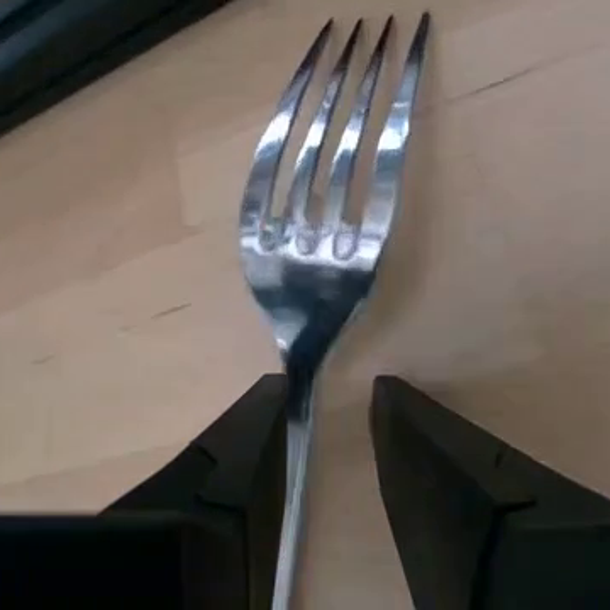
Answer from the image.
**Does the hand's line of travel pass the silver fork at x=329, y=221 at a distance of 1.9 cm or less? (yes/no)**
no

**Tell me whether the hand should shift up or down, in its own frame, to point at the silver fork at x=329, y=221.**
up

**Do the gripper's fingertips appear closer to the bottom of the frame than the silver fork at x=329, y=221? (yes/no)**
yes

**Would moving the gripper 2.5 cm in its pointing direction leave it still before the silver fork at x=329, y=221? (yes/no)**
no

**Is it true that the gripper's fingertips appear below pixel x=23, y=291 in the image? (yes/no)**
yes

